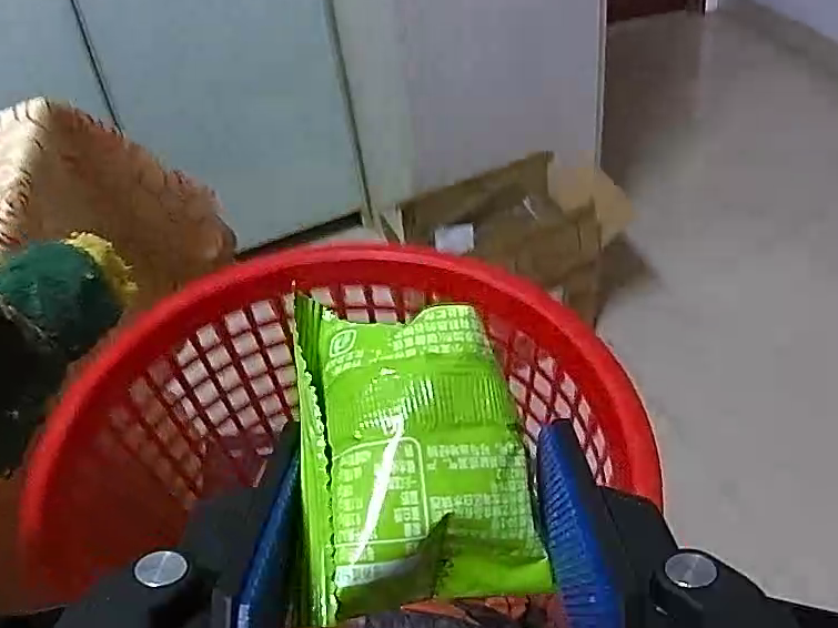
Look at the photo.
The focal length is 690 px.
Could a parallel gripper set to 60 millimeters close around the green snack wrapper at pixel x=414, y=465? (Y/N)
Y
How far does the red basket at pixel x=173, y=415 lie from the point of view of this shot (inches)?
About 10 inches
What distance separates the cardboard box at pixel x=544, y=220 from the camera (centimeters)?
About 94 centimeters
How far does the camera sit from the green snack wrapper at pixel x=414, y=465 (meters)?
About 0.10 meters
